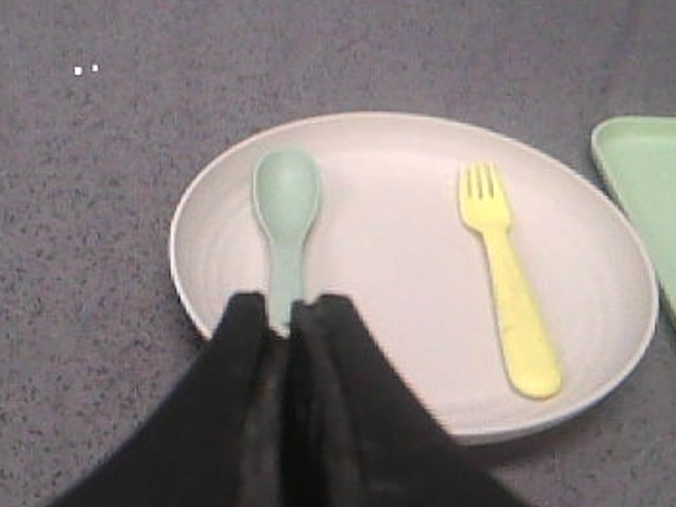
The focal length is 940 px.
**Question:** Which is further off, the spot at pixel <575, 85> or the fork at <511, 275>?
**Answer:** The spot at pixel <575, 85>.

**Question:** Tell me the distance between the spoon at <285, 206> and the spot at pixel <575, 85>.
**Answer:** 25.7 cm.

**Question:** distance from camera to the spoon at <285, 206>?
**Answer:** 48.1 cm.

